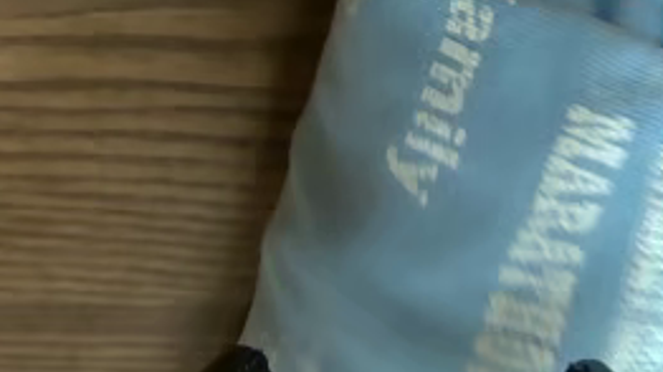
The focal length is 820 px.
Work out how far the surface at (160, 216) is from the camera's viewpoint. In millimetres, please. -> 196 mm
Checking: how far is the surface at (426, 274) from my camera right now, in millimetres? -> 151 mm
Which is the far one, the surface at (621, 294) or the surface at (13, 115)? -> the surface at (13, 115)
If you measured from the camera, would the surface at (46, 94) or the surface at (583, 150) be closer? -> the surface at (583, 150)
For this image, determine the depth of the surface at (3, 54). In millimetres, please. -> 181 mm
